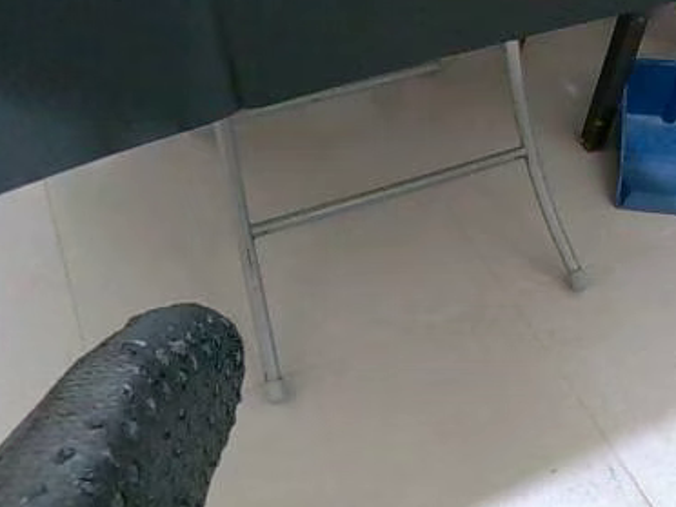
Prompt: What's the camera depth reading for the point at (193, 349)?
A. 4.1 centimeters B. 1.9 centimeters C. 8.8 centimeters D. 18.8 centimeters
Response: C

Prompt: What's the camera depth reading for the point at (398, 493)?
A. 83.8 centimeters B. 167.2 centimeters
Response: A

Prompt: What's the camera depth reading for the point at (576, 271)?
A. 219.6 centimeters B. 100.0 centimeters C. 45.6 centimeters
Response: B

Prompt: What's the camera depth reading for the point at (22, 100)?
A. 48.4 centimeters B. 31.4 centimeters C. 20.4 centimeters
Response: B

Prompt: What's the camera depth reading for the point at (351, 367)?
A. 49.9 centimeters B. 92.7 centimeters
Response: B

